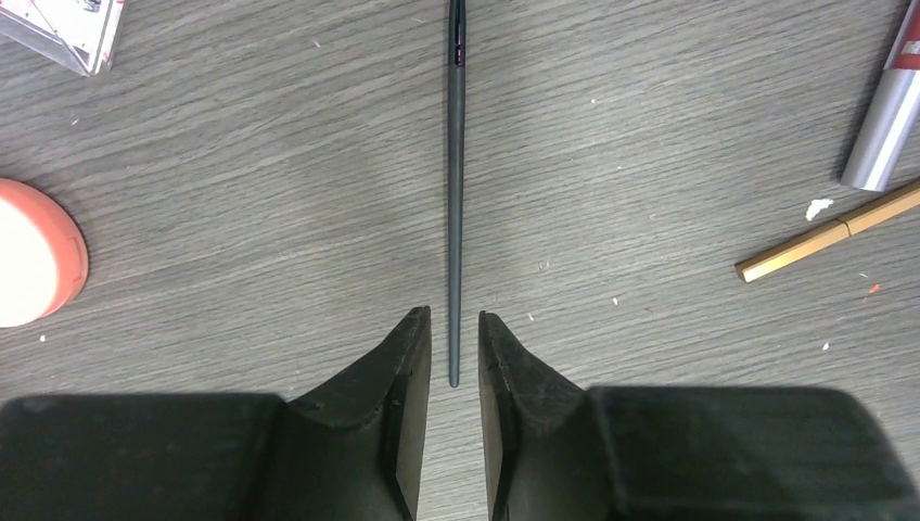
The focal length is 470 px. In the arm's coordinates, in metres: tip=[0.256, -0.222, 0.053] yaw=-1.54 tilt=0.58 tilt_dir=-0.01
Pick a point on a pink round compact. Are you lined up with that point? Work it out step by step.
Pink round compact: at (42, 244)
Spot straight below the gripper: (451, 281)
Error right in the picture ≈ -0.144 m
Error up in the picture ≈ 0.020 m
Picture right, in the arm's axes = (cos(yaw), sin(yaw)) = (cos(-1.54), sin(-1.54)) = (0.031, -1.000)
Picture up, in the arm's axes = (-sin(yaw), cos(yaw)) = (1.000, 0.031)
Move = error right × picture right + error up × picture up = -0.144 × (0.031, -1.000) + 0.020 × (1.000, 0.031) = (0.016, 0.145) m
New position = tip + move = (0.256, -0.222) + (0.016, 0.145) = (0.272, -0.077) m
Length of the move = √(0.016² + 0.145²) = 0.146 m
Lined up (within 0.02 m)? 0.146 ≥ 0.02, so no
